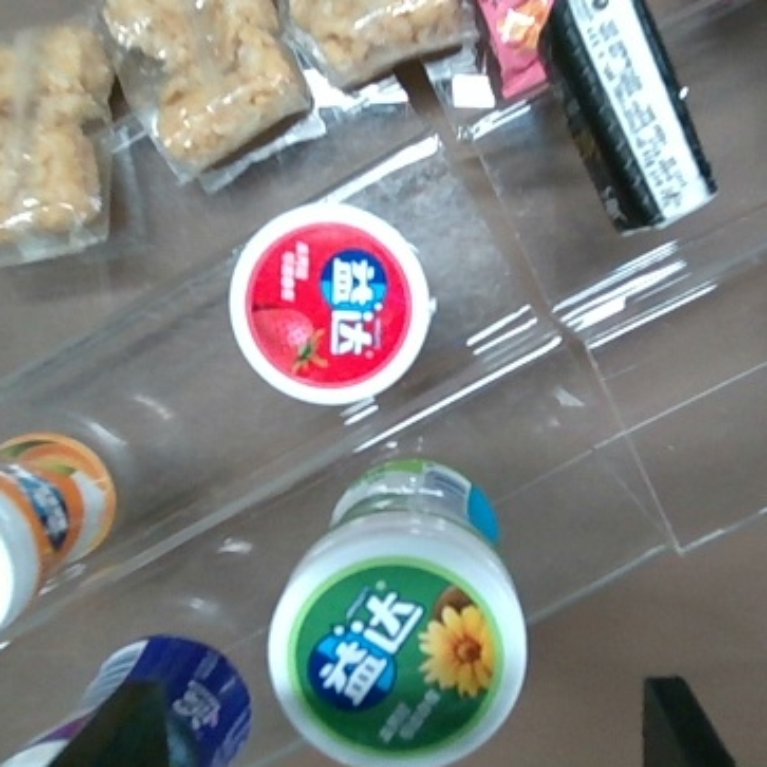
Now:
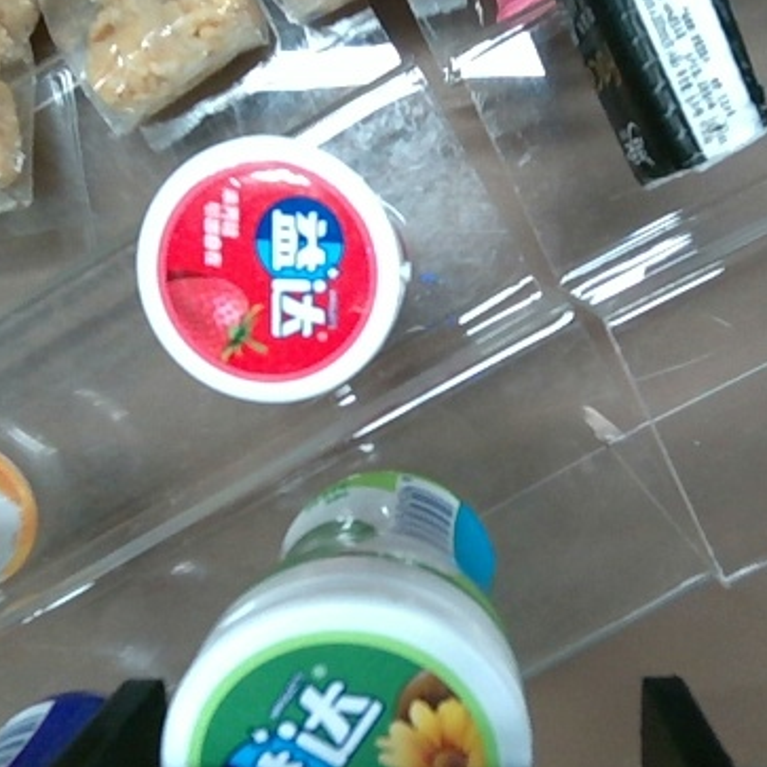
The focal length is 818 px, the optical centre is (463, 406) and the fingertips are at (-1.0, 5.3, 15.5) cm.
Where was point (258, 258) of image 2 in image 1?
[322, 295]
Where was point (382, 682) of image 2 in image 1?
[424, 593]
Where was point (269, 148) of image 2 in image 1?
[331, 213]
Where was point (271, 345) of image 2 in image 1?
[330, 360]
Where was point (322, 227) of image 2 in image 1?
[371, 271]
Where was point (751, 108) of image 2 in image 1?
[700, 180]
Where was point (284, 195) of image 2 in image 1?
[342, 247]
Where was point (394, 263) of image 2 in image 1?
[424, 298]
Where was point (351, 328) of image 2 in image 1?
[391, 348]
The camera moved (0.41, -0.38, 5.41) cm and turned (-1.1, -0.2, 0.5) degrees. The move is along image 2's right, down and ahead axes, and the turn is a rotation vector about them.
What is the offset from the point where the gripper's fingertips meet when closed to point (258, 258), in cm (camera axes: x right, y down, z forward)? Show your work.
Same point in image 1: (322, 295)
Lens distortion: small
Without the rotation = (322, 295) rotated by (1.1, 0.2, -0.5) degrees = (324, 280)
Shift in x = 324 − 258 = 66 px
Pixels from centre = 324 − 463 = -139 px
Depth = (focal length × move right − pixels from centre × move ahead) / shift = (818 × 0.41 − (-139) × 5.41) / 66 = (335.38 − (-751.99)) / 66 = 1087.37 / 66 = 16.5 cm
Right of the camera = (x − centre x) × depth / focal length = (258 − 463) × 16.5 / 818 = -4.1 cm
Down from the camera = (y − centre y) × depth / focal length = (258 − 406) × 16.5 / 818 = -3.0 cm
From the fingertips = (right, down, depth) − fingertips = (-4.1, -3.0, 16.5) − (-1.0, 5.3, 15.5) = (-3.1, -8.3, 1.0) cm
Between the fingers? no
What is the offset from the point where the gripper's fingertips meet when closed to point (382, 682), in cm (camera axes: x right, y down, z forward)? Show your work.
Same point in image 1: (424, 593)
Lens distortion: small
Without the rotation = (424, 593) rotated by (1.1, 0.2, -0.5) degrees = (429, 577)
Shift in y = 577 − 682 = -105 px
Pixels from centre = 577 − 406 = 171 px
Depth = (focal length × move down − pixels from centre × move ahead) / shift = (818 × (-0.38) − 171 × 5.41) / (-105) = (-310.84 − 925.11) / (-105) = -1235.95 / (-105) = 11.8 cm
Right of the camera = (x − centre x) × depth / focal length = (382 − 463) × 11.8 / 818 = -1.2 cm
Down from the camera = (y − centre y) × depth / focal length = (682 − 406) × 11.8 / 818 = 4.0 cm
From the fingertips = (right, down, depth) − fingertips = (-1.2, 4.0, 11.8) − (-1.0, 5.3, 15.5) = (-0.2, -1.3, -3.7) cm
Between the fingers? maybe
